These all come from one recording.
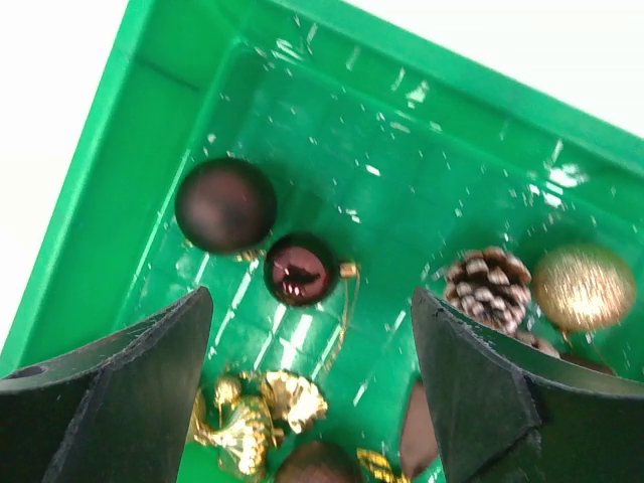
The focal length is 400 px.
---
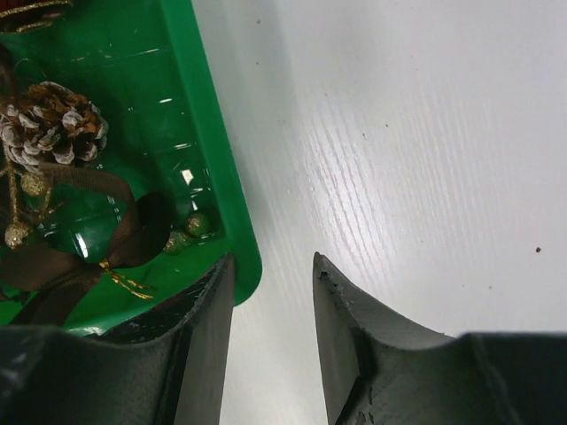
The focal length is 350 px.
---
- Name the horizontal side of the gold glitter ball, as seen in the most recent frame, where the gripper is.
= right
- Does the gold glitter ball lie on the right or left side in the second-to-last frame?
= right
